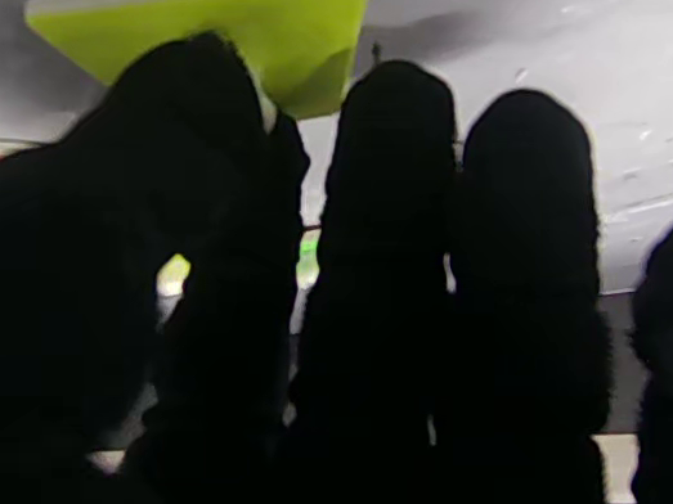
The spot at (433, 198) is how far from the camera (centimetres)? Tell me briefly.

The spot at (433, 198) sits about 10.7 cm away.

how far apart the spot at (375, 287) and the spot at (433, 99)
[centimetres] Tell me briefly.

About 3.0 cm, straight-line.

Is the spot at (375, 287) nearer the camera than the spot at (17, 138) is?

Yes

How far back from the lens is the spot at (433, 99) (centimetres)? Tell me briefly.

The spot at (433, 99) sits about 10.8 cm away.

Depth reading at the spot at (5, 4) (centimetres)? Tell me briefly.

It's roughly 9.2 cm from the lens.

